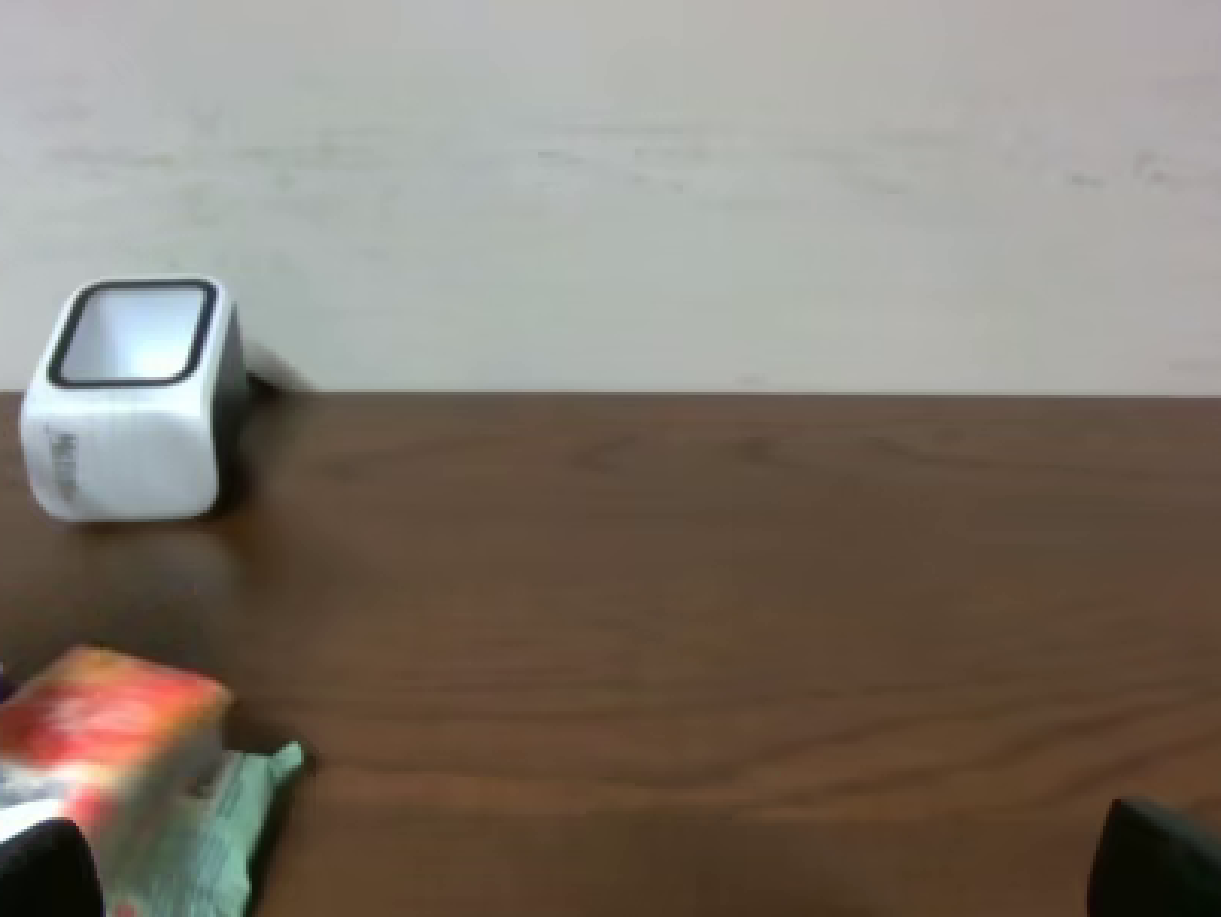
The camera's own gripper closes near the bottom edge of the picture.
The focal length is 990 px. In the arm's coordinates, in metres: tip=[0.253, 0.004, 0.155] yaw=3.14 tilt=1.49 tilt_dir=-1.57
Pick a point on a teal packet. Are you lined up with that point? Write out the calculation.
Teal packet: at (177, 891)
Spot straight below the gripper: below the image
Error right in the image ≈ -0.109 m
Error up in the image ≈ 0.117 m
Image right, in the arm's axes = (cos(yaw), sin(yaw)) = (cos(3.14), sin(3.14)) = (-1.000, 0.002)
Image up, in the arm's axes = (-sin(yaw), cos(yaw)) = (-0.002, -1.000)
Move = error right · image right + error up · image up = -0.109 · (-1.000, 0.002) + 0.117 · (-0.002, -1.000) = (0.109, -0.117) m
Target = tip + move = (0.253, 0.004) + (0.109, -0.117) = (0.362, -0.113) m
Distance to move = √(0.109² + (-0.117)²) = 0.160 m
Lined up (within 0.02 m)? 0.160 ≥ 0.02, so no
